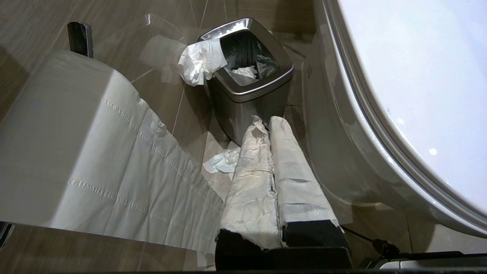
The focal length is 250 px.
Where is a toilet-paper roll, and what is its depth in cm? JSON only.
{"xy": [57, 152], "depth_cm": 13.5}
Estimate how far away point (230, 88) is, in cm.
54.0
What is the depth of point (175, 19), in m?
0.48
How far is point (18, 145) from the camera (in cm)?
13.0
